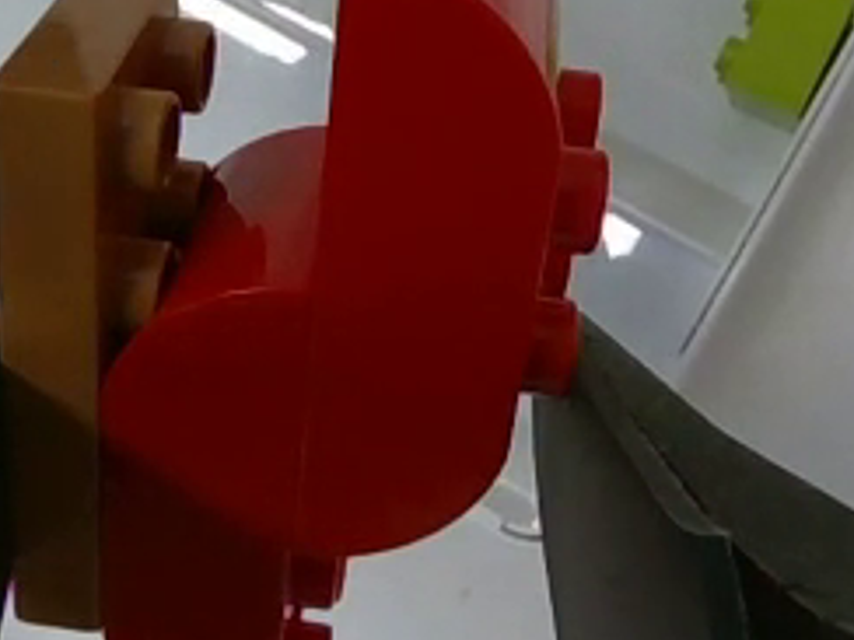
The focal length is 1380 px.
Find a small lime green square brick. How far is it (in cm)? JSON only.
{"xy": [775, 68], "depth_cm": 32.2}
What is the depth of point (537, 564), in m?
0.358
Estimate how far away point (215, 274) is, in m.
0.122
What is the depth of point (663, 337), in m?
0.352
